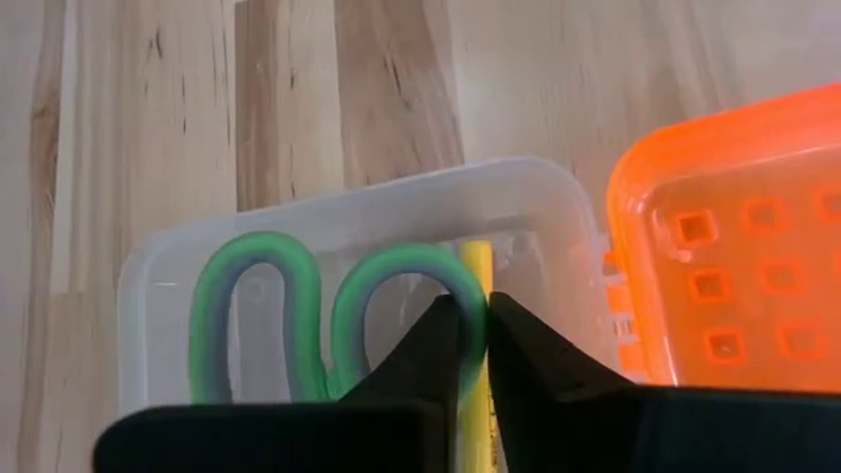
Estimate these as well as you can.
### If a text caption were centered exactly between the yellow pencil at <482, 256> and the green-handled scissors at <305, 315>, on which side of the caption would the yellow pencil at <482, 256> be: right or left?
right

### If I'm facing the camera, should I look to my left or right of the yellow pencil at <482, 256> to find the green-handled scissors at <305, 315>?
right

